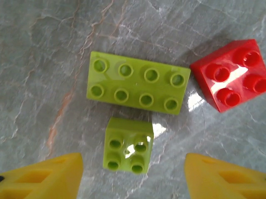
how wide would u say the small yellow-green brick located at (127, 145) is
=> 1.2 in.
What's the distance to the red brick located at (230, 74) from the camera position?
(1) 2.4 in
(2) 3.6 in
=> 2
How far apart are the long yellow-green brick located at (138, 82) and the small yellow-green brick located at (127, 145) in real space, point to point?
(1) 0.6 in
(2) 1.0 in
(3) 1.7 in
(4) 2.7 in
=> 3
